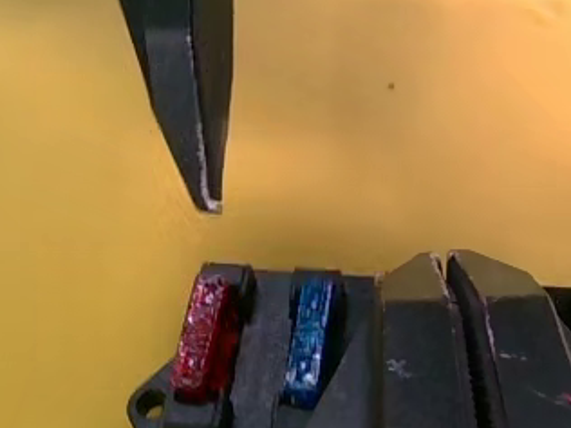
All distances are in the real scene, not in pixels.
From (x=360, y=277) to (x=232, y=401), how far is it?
3.2 cm

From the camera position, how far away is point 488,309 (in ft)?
0.24

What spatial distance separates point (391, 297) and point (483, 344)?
1.4 cm

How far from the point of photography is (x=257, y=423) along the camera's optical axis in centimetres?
11.3

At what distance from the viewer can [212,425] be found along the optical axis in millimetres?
109

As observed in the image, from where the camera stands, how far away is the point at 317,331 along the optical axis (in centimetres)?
11.7

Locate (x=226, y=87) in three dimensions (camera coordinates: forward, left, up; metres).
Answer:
(0.129, 0.010, 0.022)

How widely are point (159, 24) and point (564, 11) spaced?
0.15m

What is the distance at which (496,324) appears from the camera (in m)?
0.07

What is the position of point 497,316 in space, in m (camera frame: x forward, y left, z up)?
(0.073, -0.022, -0.011)

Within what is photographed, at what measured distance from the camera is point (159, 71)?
11.5 centimetres

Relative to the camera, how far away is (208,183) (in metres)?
0.12

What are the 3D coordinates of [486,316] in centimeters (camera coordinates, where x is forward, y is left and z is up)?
(7.3, -2.1, -1.1)

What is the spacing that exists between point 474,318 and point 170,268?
9.5 cm

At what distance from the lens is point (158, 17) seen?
11.5 centimetres

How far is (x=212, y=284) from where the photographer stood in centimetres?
12.4
